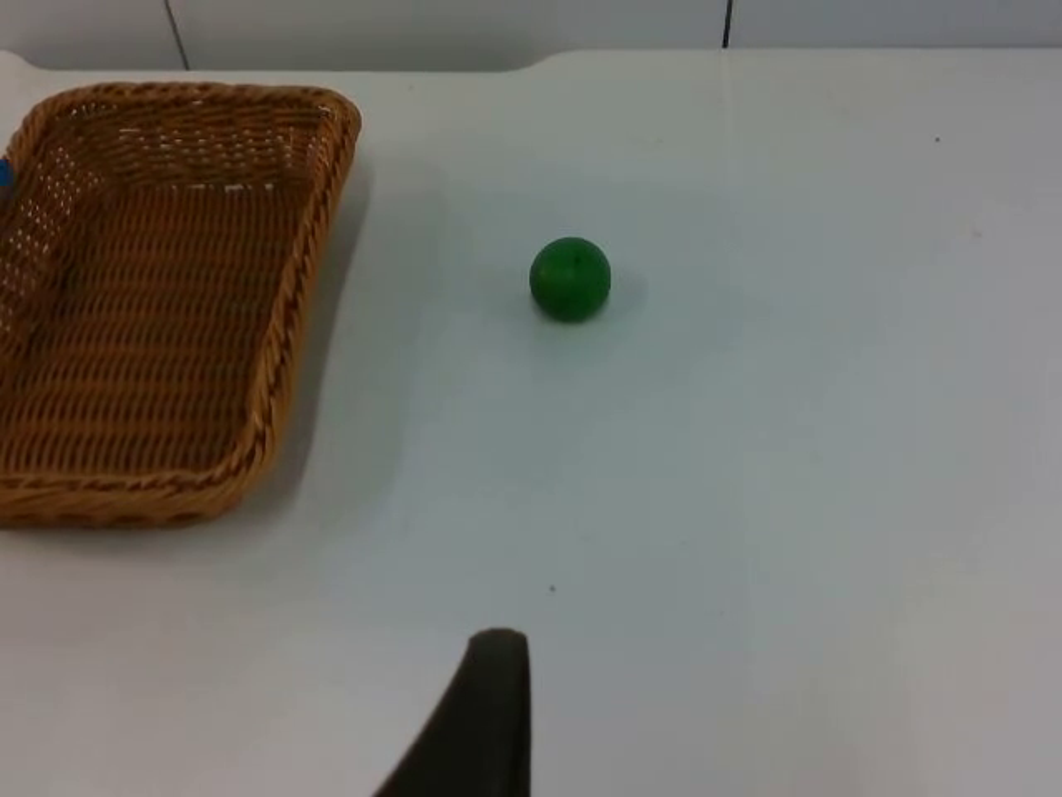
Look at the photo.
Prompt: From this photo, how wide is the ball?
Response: 4.2cm

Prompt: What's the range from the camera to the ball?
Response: 53.0cm

